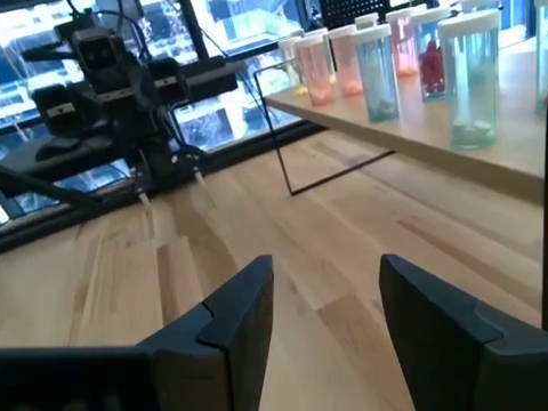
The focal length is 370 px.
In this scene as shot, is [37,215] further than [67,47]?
Yes

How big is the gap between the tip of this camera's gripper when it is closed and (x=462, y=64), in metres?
0.129

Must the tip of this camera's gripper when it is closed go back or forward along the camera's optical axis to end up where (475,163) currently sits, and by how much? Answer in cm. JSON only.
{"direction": "forward", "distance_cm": 6.7}

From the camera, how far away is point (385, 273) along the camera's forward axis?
9.9cm

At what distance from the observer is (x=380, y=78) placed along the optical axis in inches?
9.88

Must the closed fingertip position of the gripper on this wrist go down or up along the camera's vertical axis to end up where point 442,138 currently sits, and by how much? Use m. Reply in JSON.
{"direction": "up", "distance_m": 0.057}

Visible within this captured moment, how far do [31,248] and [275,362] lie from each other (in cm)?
54.7

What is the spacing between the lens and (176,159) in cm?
73.5

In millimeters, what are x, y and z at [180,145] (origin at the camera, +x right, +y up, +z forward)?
(-182, 119, 743)

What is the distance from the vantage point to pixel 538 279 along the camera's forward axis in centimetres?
28.3

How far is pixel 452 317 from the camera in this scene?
65 millimetres

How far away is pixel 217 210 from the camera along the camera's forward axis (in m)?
0.574

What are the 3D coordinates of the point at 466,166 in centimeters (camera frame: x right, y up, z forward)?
(9.8, 2.0, 18.2)

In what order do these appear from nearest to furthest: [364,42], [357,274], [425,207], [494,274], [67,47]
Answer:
[364,42]
[494,274]
[357,274]
[425,207]
[67,47]

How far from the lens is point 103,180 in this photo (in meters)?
0.887

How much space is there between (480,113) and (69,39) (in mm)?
545

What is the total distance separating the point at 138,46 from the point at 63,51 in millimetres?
107

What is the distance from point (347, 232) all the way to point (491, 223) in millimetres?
149

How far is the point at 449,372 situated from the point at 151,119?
0.669 metres

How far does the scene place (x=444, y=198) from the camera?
1.394 feet

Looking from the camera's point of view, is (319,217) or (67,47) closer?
(319,217)

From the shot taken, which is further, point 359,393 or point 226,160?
point 226,160

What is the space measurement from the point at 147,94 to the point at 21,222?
0.425 metres

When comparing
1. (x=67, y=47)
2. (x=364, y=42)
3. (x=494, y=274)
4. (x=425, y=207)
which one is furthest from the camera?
(x=67, y=47)

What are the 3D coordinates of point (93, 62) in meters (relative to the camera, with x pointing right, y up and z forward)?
(-0.239, 0.190, 0.503)

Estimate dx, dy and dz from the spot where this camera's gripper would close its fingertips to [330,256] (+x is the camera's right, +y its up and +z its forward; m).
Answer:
(0.043, -0.035, 0.281)

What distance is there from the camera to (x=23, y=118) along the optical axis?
3.385 metres
